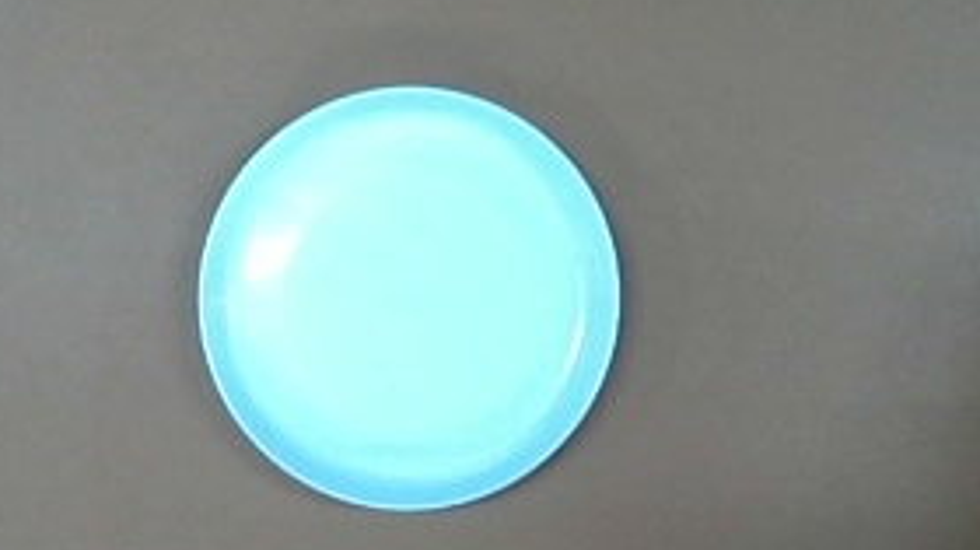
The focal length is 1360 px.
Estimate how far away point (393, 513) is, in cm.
62.6
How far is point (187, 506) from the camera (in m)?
0.629
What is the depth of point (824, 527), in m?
0.620
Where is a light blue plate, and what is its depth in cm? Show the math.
Pixel: (411, 257)
Edges: (409, 89), (409, 509)
Size in pixels = 509 − 89 = 420 px
Real size ≈ 18.5 cm
Depth = focal length × real size ÷ size in pixels = 1360 × 18.5 ÷ 420 = 59.9 cm
